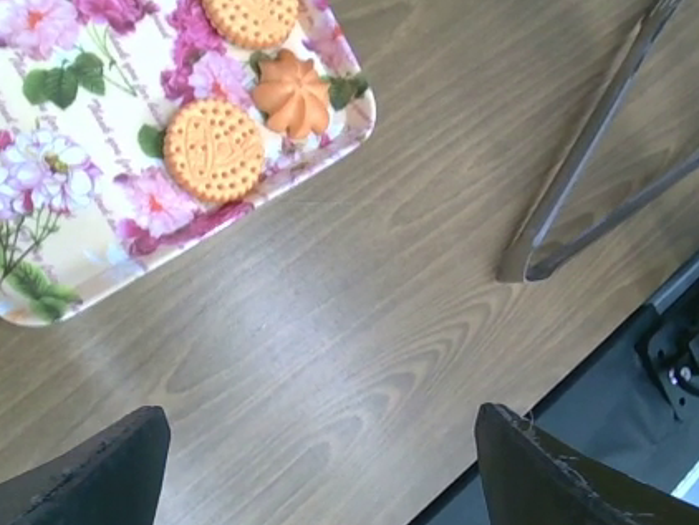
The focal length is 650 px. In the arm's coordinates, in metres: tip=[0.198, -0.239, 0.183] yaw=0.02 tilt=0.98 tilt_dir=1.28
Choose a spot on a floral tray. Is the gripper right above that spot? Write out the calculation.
Floral tray: at (14, 77)
Going straight down, the gripper lands at: (170, 392)
Error right in the image ≈ -0.069 m
Error up in the image ≈ 0.136 m
Image right, in the arm's axes = (cos(yaw), sin(yaw)) = (cos(0.02), sin(0.02)) = (1.000, 0.020)
Image up, in the arm's axes = (-sin(yaw), cos(yaw)) = (-0.020, 1.000)
Move = error right × image right + error up × image up = -0.069 × (1.000, 0.020) + 0.136 × (-0.020, 1.000) = (-0.072, 0.135) m
New position = tip + move = (0.198, -0.239) + (-0.072, 0.135) = (0.126, -0.104) m
Distance to move = √((-0.072)² + 0.135²) = 0.153 m
Lined up (within 0.02 m)? 0.153 ≥ 0.02, so no
